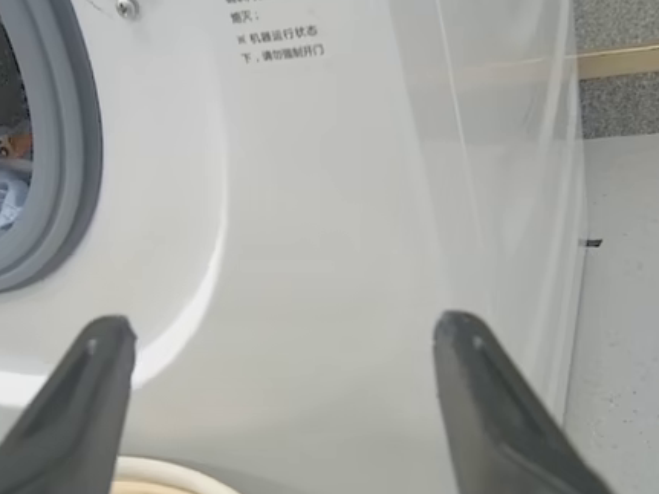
Quick one: the spot at pixel (409, 35) nearer the lens than the spot at pixel (124, 269)? (yes/no) -> Yes.
Depth reading at the spot at pixel (402, 172) in cm? -> 26.2
Depth estimate for the spot at pixel (505, 199), please. (Unit: cm) -> 38.2
Check if the spot at pixel (514, 205) is closer to camera than the spot at pixel (445, 2). (yes/no) -> No.
Would you say the spot at pixel (5, 471) lies more than 4 cm from where the camera is? (yes/no) -> Yes.
